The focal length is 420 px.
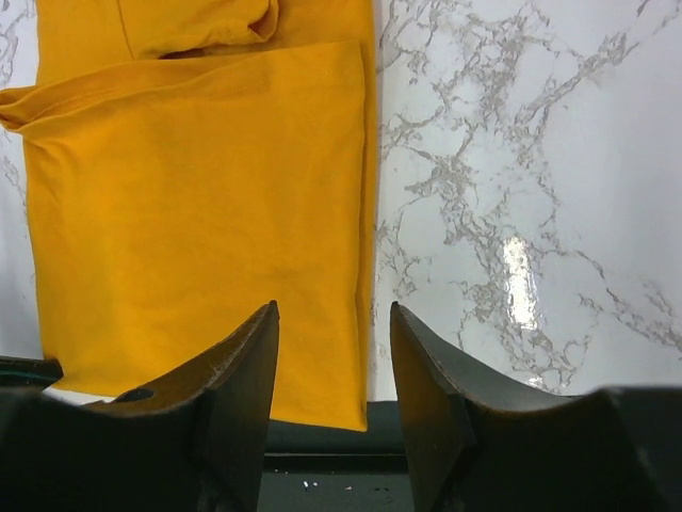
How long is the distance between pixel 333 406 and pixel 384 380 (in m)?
0.032

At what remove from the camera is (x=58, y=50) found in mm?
269

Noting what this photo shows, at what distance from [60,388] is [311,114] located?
0.818 feet

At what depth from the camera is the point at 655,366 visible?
191mm

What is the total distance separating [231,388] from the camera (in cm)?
8.4

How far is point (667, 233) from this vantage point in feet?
0.617

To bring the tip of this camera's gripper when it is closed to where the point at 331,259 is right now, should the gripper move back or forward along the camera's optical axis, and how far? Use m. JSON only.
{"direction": "forward", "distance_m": 0.077}

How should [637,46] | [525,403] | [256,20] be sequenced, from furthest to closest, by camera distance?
[256,20] → [637,46] → [525,403]

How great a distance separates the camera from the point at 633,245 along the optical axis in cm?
19.2

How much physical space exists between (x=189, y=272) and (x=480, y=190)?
0.169 metres

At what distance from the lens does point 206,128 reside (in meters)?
0.228

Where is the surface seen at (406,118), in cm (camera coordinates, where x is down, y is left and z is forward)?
(-7.2, -3.5, 21.8)

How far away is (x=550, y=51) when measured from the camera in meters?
0.198

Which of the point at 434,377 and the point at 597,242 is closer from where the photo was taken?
the point at 434,377

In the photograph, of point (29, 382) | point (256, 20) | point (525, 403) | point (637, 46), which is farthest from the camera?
point (29, 382)

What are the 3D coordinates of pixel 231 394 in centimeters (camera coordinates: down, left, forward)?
(2.8, 2.2, 8.4)

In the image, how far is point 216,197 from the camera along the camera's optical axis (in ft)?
0.784

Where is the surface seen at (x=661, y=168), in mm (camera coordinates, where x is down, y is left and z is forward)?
(-40, -147, 188)

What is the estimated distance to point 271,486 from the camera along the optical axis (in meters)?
0.247

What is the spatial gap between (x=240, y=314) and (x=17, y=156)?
0.205m

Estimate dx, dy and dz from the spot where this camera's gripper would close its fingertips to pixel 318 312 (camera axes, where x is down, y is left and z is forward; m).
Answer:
(0.009, 0.010, 0.080)

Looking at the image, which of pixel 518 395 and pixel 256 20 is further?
pixel 256 20

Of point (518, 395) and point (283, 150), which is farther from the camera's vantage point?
point (283, 150)

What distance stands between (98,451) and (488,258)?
0.639 ft

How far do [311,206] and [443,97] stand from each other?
0.088 m

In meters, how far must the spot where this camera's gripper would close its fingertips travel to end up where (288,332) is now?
0.092

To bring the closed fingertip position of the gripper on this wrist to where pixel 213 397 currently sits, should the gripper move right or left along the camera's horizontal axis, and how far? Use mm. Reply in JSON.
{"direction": "left", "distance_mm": 20}
